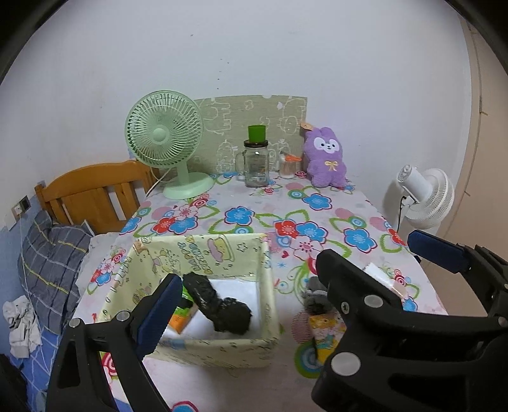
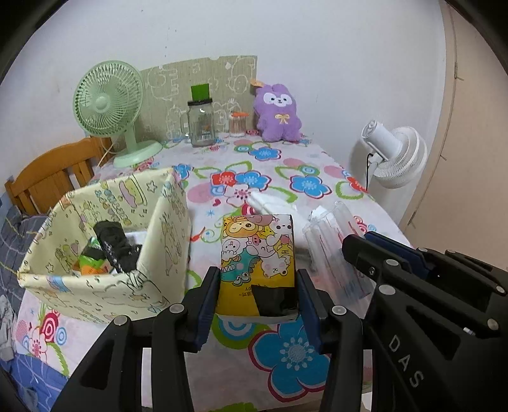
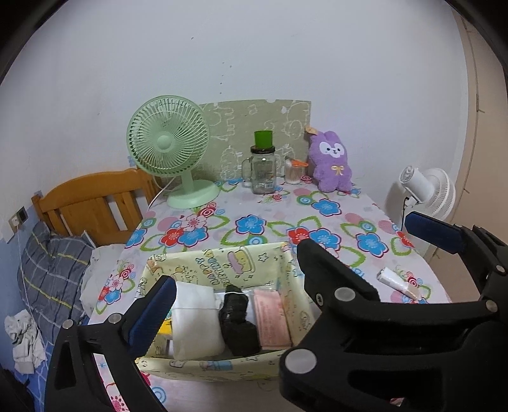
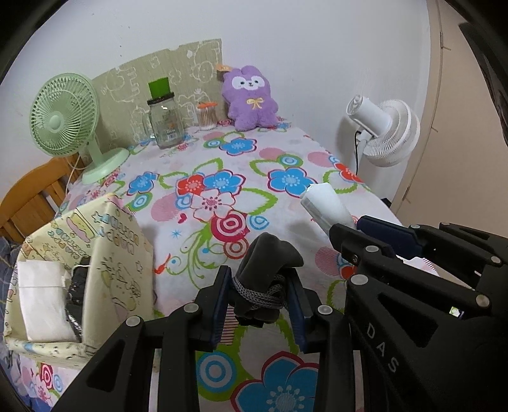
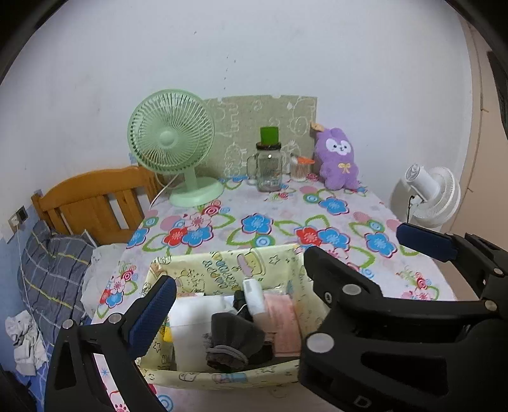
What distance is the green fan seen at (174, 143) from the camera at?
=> 38.5 cm
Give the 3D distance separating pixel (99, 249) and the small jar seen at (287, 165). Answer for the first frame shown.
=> 70.0 cm
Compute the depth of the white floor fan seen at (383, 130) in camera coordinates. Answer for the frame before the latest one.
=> 52.1 cm
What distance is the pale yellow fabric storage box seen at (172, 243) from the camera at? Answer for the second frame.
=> 17.1 cm
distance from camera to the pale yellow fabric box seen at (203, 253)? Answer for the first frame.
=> 27.2 cm
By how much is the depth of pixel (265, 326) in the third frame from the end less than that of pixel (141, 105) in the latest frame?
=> 11.4 cm
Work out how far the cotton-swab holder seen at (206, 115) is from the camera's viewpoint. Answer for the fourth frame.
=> 47.5 cm
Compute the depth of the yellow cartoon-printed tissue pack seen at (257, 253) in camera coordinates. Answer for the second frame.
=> 11.8 cm
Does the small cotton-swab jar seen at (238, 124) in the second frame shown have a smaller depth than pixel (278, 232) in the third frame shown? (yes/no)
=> no
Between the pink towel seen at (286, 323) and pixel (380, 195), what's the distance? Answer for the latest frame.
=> 82.2 cm
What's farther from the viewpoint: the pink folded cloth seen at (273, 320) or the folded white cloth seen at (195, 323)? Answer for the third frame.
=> the pink folded cloth
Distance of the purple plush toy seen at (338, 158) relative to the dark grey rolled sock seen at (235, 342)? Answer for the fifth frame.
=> 56.7 cm
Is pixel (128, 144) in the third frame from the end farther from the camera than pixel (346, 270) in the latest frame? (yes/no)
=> yes
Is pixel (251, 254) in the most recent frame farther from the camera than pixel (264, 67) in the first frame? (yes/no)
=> no
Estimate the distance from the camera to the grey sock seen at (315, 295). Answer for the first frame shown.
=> 24.6 cm
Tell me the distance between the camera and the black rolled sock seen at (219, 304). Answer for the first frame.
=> 22.8 cm
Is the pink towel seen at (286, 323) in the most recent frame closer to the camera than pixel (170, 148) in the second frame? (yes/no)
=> yes
